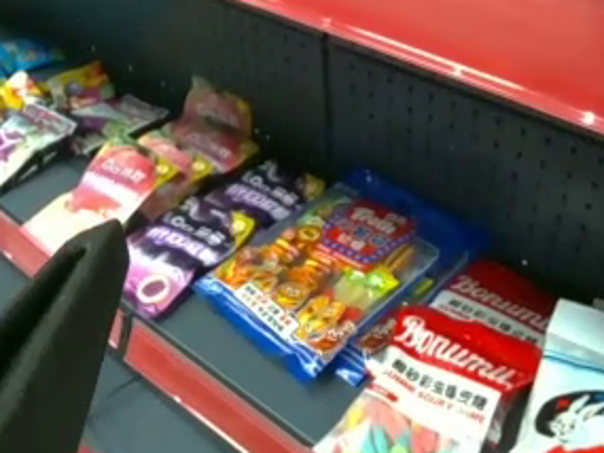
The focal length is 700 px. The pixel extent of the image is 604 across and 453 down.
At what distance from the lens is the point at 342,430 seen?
0.56m

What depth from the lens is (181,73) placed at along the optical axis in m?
0.95

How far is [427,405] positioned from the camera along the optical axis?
0.54 m

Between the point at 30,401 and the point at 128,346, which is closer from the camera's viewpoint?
the point at 30,401

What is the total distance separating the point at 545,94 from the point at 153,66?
2.732ft

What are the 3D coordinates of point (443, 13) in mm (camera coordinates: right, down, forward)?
(48, -70, 236)

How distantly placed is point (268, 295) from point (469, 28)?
0.44m

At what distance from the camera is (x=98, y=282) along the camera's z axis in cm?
11.6

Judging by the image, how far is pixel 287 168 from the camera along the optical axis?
840mm

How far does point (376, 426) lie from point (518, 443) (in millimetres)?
110

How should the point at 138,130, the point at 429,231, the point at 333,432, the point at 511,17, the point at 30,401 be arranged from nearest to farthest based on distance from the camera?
the point at 30,401 → the point at 511,17 → the point at 333,432 → the point at 429,231 → the point at 138,130

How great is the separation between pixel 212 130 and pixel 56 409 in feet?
2.71

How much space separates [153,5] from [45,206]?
0.29 metres

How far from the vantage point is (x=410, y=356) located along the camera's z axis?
0.58 metres

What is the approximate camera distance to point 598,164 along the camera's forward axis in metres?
0.60

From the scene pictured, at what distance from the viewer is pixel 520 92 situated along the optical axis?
223 mm

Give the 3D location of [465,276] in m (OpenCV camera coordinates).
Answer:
(0.162, 0.051, 0.683)

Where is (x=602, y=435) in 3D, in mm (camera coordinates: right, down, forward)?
(223, 155, 498)

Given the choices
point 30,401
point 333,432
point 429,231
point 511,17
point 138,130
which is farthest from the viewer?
point 138,130

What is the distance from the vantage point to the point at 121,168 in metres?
0.81

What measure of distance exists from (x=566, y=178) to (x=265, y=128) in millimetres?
387

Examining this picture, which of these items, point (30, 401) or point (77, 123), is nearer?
point (30, 401)
